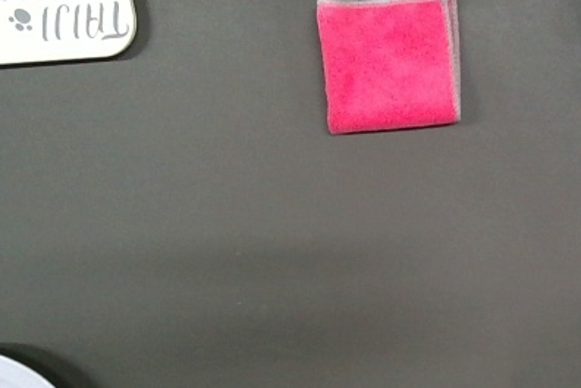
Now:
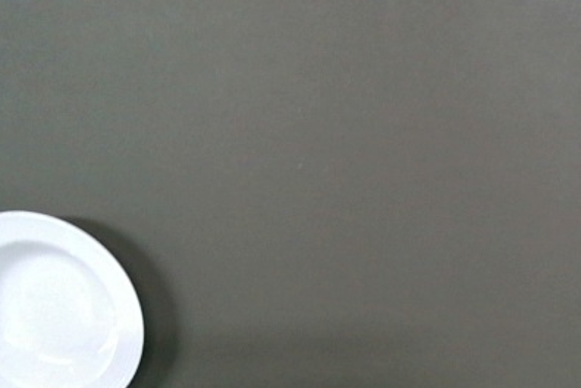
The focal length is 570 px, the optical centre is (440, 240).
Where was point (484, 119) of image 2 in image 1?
[413, 267]
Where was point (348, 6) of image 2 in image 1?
[283, 163]
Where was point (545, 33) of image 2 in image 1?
[470, 193]
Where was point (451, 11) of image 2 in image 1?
[381, 170]
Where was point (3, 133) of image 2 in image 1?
out of view
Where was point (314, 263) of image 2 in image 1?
out of view
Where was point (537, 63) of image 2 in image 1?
[463, 220]
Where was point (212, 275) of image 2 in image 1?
out of view
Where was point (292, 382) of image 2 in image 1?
out of view
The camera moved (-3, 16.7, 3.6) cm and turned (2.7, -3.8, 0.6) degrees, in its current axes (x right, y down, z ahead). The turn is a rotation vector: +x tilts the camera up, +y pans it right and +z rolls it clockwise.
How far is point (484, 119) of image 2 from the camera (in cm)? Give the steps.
In image 1: (413, 267)
Lens distortion: small
Corrected for the turn = (413, 267) rotated by (-2.7, 3.8, -0.6) degrees = (451, 294)
Shift in y = 294 − 119 = 175 px
Pixels from centre = 294 − 240 = 54 px
Depth = (focal length × move down − pixels from centre × move ahead) / shift = (570 × 16.7 − 54 × 3.6) / 175 = (9519 − 194.4) / 175 = 9324.6 / 175 = 53.3 cm
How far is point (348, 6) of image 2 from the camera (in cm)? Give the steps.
In image 1: (283, 163)
Lens distortion: small
Corrected for the turn = (283, 163) rotated by (-2.7, 3.8, -0.6) degrees = (323, 193)
Shift in y = 193 − 6 = 187 px
Pixels from centre = 193 − 240 = -47 px
Depth = (focal length × move down − pixels from centre × move ahead) / shift = (570 × 16.7 − (-47) × 3.6) / 187 = (9519 − (-169.2)) / 187 = 9688.2 / 187 = 51.8 cm
